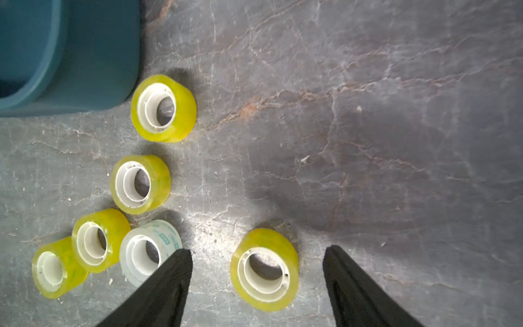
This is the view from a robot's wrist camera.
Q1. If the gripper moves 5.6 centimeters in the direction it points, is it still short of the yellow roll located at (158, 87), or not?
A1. yep

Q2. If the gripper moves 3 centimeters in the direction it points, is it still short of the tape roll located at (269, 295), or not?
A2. nope

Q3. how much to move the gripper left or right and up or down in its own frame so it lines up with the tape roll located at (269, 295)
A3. right by 0.8 centimeters, down by 4.7 centimeters

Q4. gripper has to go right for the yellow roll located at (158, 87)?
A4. nope

